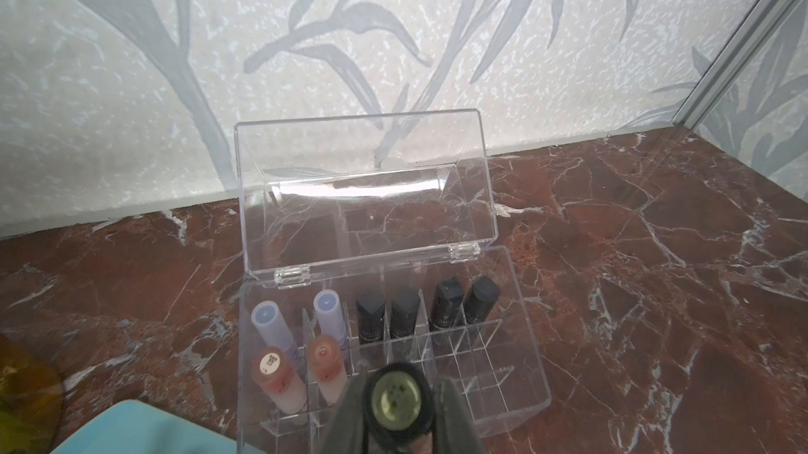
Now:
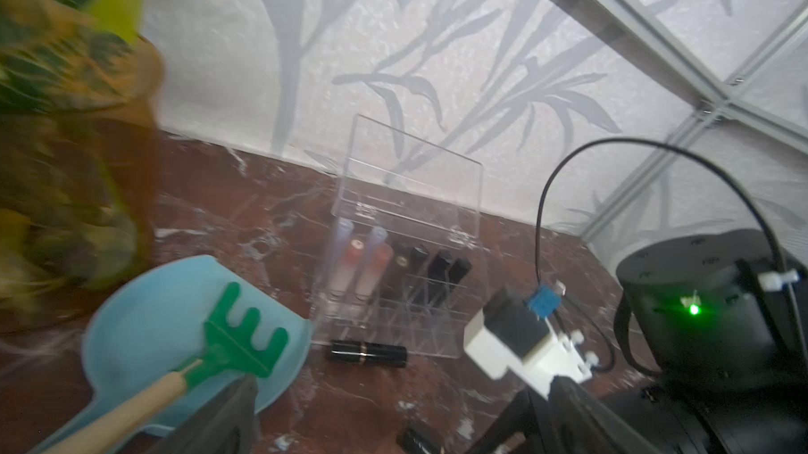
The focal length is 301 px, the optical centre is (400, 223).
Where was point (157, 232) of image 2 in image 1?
[68, 382]
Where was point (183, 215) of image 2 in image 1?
[104, 339]
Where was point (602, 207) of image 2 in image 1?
[714, 65]
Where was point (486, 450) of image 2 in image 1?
out of view
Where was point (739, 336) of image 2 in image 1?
moved
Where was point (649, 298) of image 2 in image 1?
moved
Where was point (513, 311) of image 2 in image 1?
moved
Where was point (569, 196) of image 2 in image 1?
[651, 72]
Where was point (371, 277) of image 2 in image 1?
[327, 386]
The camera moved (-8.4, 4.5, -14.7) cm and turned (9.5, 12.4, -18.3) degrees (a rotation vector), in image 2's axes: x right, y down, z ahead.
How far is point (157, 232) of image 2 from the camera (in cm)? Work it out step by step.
Same point in image 1: (68, 382)
Lens distortion: small, but non-square pixels can throw off triangulation
Depth by eye ~ 30.2 cm
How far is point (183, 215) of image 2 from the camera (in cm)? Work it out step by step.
Same point in image 1: (104, 339)
Lens distortion: small
Corrected for the turn = (104, 339) rotated by (-9.5, -12.4, 18.3) degrees = (-136, 293)
Disparity in x = -136 - 183 = -319 px
Pixels from centre = -136 - 400 = -536 px
Depth = (focal length * move right - pixels from centre * move ahead) / disparity = (301 * (-8.4) - (-536) * (-14.7)) / (-319) = (-2528.4 - 7879.2) / (-319) = -10407.6 / (-319) = 32.6 cm
